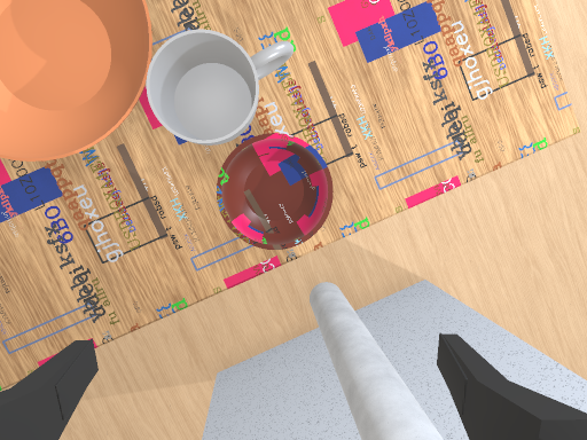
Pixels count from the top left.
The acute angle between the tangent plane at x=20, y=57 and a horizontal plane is 0 deg.
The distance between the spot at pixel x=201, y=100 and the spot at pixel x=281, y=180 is 96 mm.
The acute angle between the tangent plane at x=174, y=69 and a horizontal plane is 85 deg.
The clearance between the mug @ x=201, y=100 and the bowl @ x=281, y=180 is 6 mm.
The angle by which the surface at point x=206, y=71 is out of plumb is 90 deg.
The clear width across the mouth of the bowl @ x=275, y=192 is 84 mm.
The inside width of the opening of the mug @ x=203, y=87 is 74 mm.
